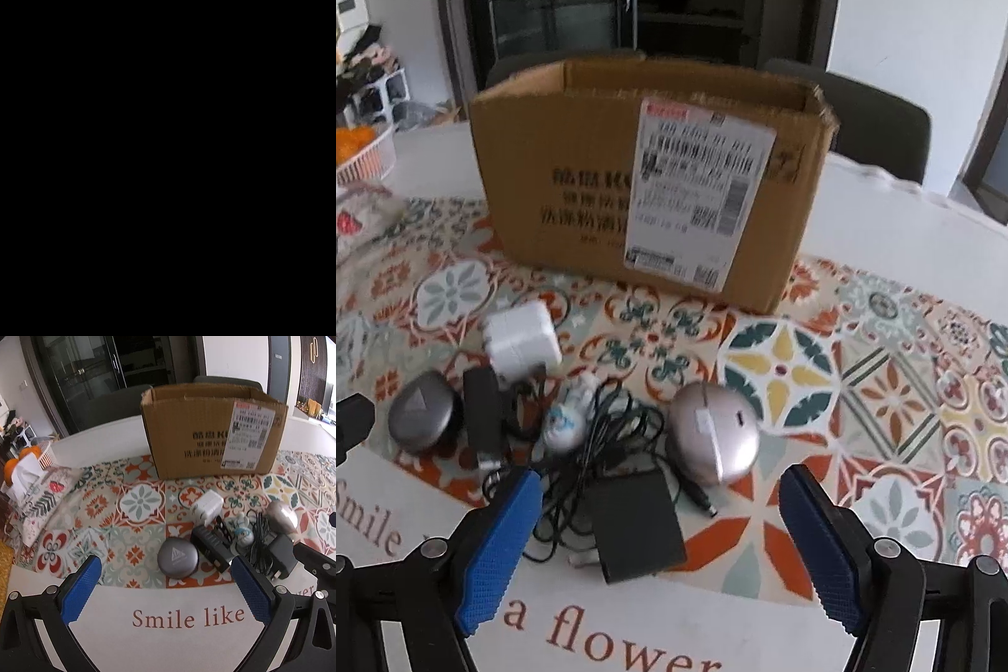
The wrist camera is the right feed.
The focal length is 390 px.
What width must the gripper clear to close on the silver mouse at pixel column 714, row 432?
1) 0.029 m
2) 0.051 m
2
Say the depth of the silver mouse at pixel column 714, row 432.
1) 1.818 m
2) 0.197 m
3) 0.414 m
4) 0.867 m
2
